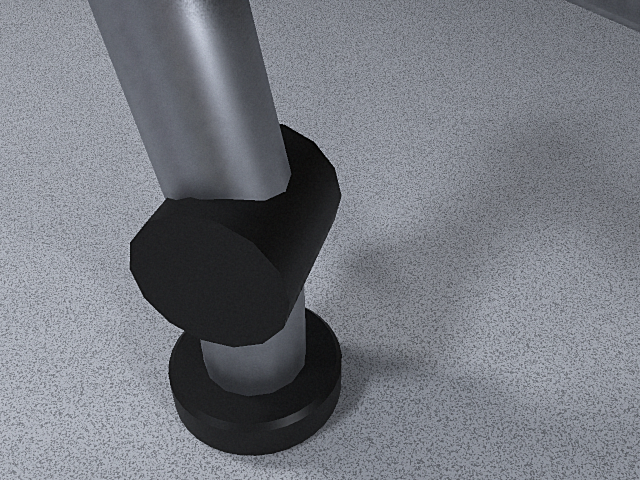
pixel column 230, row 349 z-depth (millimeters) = 403
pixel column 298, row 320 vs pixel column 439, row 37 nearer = pixel column 298, row 320
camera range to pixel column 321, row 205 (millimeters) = 379
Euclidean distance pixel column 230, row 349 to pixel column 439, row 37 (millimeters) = 781
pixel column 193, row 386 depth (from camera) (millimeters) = 436
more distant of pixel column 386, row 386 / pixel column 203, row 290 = pixel column 386, row 386
